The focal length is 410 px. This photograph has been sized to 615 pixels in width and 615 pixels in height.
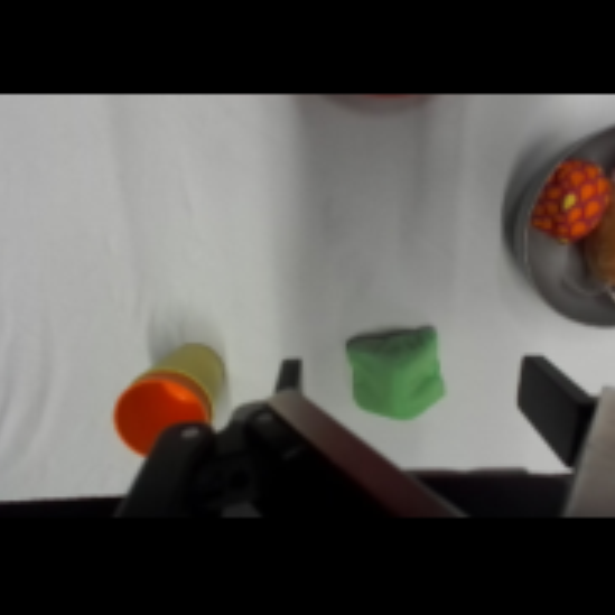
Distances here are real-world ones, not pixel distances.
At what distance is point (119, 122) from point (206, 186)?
0.09 m

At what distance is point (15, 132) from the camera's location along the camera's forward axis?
0.38m

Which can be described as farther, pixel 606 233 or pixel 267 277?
pixel 267 277

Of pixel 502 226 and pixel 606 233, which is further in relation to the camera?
pixel 502 226

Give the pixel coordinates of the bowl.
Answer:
(374, 99)

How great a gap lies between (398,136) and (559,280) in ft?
0.70

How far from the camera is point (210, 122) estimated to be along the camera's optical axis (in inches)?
14.65

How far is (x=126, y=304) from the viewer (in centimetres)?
42.7

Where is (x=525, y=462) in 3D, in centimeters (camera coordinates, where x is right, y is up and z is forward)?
(26.4, -18.7, 47.4)

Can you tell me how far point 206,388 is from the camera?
36.6cm

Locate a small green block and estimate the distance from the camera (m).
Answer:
(394, 371), 0.395 m

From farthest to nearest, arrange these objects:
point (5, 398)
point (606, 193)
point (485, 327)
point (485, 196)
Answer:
point (5, 398)
point (485, 327)
point (485, 196)
point (606, 193)

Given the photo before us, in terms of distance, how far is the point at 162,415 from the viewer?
403 millimetres

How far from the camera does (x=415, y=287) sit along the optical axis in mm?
412

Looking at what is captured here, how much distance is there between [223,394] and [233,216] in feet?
0.64

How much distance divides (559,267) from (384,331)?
0.18 metres

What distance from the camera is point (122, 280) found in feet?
1.38

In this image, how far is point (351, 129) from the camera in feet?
1.21

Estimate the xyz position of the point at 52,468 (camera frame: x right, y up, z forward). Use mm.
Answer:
(-296, -188, 489)
